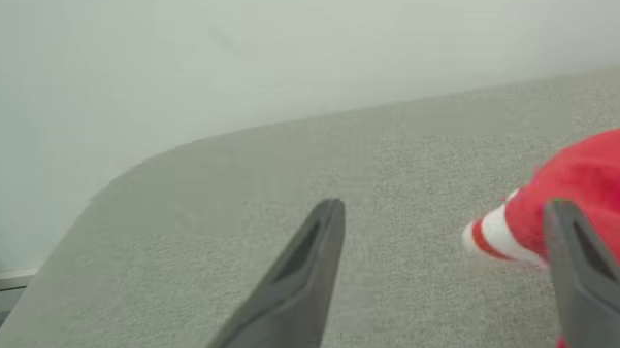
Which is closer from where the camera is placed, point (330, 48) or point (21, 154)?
point (330, 48)

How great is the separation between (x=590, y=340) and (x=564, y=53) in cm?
49.3

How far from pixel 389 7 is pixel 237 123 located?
0.226 m

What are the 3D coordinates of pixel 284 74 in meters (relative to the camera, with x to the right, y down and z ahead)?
(-0.026, -0.107, 0.564)

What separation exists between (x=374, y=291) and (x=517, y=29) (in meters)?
0.361

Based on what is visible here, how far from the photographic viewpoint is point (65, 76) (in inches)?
24.27

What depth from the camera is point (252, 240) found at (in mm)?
307

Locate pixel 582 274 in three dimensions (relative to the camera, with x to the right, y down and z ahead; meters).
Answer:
(0.042, 0.016, 0.073)

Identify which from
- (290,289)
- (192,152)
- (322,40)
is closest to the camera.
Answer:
(290,289)

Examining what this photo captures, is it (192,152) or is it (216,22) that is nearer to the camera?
(192,152)

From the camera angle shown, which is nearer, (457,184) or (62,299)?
(457,184)

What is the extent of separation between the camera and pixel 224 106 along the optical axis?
0.605 metres

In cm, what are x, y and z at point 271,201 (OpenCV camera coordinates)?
(-2.3, 1.7, 33.3)

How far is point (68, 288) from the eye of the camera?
35.0 cm

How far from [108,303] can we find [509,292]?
0.224m

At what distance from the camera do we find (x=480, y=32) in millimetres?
488

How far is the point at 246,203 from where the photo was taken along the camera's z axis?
13.52 inches

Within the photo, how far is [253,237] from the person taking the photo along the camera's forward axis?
1.016 feet

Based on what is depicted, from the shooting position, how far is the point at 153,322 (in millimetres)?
287

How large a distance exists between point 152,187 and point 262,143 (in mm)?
87

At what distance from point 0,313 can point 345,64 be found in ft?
2.097

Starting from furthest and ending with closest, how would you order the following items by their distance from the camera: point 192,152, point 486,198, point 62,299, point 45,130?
point 45,130, point 192,152, point 62,299, point 486,198

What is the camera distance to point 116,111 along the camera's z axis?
25.05 inches
